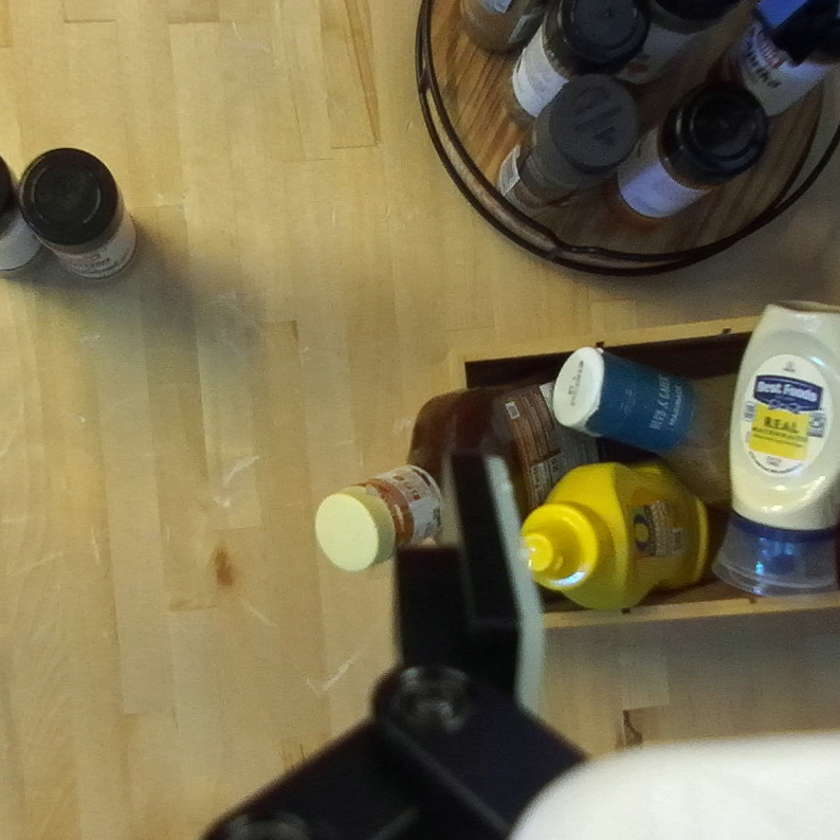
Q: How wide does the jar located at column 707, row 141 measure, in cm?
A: 4.0 cm.
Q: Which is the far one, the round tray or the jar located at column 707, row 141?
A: The round tray.
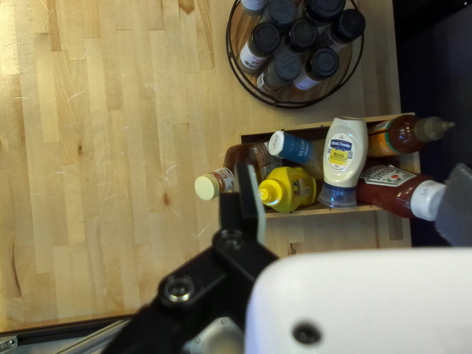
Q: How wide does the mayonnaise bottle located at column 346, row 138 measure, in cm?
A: 5.7 cm.
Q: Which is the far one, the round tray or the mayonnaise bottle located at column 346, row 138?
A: The round tray.
